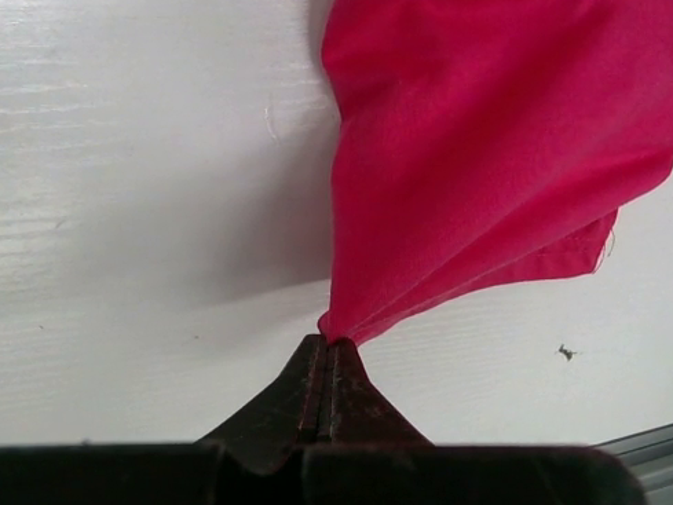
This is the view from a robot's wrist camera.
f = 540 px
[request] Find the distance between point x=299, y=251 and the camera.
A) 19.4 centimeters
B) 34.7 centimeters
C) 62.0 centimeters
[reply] A) 19.4 centimeters
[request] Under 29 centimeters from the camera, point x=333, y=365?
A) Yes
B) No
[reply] A) Yes
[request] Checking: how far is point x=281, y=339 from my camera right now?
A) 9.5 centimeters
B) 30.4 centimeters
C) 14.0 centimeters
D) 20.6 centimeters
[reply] D) 20.6 centimeters
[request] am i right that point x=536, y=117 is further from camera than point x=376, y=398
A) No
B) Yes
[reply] B) Yes
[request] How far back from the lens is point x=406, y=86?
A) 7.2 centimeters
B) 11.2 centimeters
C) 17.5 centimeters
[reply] C) 17.5 centimeters
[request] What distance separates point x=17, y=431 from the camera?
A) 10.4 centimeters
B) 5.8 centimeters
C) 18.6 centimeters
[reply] C) 18.6 centimeters
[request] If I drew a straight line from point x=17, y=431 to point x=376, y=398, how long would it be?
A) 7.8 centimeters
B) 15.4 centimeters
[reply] B) 15.4 centimeters
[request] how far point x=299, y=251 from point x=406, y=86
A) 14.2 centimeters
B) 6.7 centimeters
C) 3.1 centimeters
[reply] B) 6.7 centimeters
